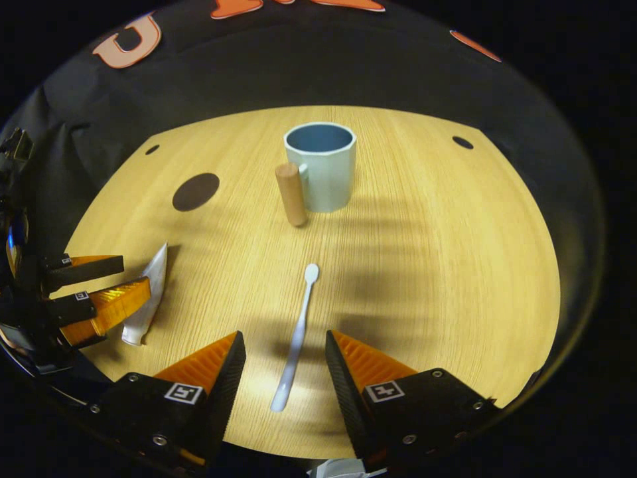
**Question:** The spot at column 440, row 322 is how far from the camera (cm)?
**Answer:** Its depth is about 17.4 centimeters.

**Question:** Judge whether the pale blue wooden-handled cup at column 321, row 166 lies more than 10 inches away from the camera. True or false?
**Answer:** False.

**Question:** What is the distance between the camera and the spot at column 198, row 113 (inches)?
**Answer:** Roughly 18.5 inches from the viewpoint.

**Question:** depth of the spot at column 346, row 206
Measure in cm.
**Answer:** Somewhere near 26.2 centimeters.

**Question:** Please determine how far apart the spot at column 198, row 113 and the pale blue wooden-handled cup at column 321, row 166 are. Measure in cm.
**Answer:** Somewhere around 57.7 centimeters.

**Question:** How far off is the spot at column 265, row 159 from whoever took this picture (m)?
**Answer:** It's 0.333 meters away.

